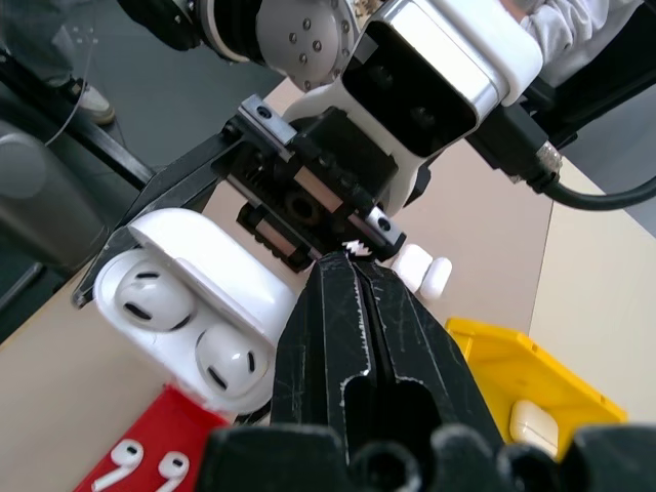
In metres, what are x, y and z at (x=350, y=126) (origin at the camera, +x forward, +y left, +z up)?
(0.136, -0.009, 0.040)

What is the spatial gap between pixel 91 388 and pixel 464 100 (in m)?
0.250

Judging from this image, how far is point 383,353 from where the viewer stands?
62 mm

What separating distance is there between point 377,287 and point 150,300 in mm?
52

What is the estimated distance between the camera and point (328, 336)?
6.3 centimetres

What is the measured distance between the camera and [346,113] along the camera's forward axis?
137mm

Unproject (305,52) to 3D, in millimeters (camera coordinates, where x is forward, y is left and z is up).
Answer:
(213, 9, 102)

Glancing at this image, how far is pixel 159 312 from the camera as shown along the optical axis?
0.304 feet

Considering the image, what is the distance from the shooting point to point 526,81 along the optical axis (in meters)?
0.104

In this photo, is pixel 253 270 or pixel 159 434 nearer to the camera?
pixel 253 270

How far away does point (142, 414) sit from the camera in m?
0.239

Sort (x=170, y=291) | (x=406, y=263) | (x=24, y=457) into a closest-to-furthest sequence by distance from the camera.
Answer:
(x=170, y=291) → (x=24, y=457) → (x=406, y=263)

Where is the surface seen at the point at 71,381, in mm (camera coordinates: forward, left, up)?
(234, 147, -80)

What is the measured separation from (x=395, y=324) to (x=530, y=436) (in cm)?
33.4

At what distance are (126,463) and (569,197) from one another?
0.251 metres

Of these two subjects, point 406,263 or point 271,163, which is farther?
point 406,263

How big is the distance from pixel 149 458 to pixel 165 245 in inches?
7.66

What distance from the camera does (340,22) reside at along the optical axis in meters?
0.188

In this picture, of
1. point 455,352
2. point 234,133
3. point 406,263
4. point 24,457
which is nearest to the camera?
point 455,352

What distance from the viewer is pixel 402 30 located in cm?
9.6

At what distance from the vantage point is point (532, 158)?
137 millimetres

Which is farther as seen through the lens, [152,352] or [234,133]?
[234,133]

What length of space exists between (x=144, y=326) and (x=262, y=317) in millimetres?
29
